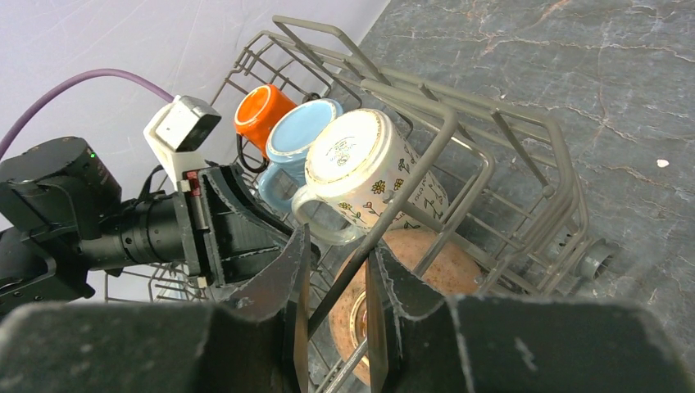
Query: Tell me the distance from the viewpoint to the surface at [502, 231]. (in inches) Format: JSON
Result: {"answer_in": 13.2}
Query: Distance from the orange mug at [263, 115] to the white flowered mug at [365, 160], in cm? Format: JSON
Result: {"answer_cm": 25.6}
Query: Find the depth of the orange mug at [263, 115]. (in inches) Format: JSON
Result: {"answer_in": 18.7}
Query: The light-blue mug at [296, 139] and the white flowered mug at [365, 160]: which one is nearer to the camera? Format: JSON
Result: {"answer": "white flowered mug"}
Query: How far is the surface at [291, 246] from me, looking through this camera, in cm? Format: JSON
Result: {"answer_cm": 12.1}
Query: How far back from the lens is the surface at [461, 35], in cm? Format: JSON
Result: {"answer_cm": 45.4}
